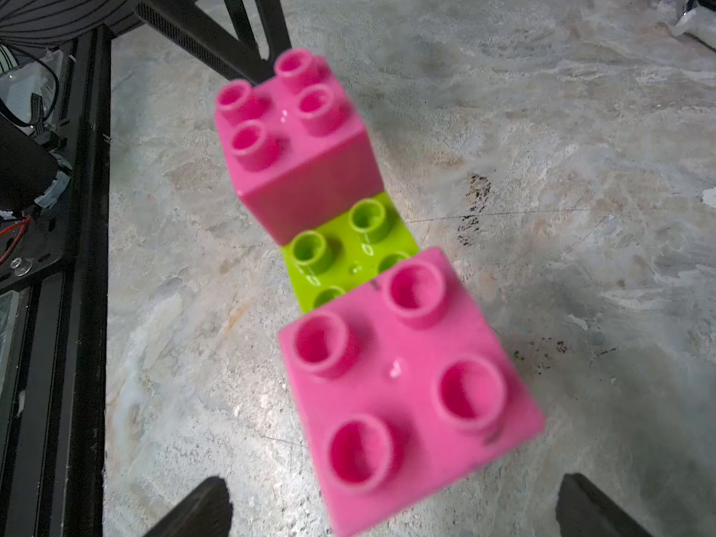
Operator: Does the pink brick at x=300, y=160 stretch wider than 7 cm?
Robot: No.
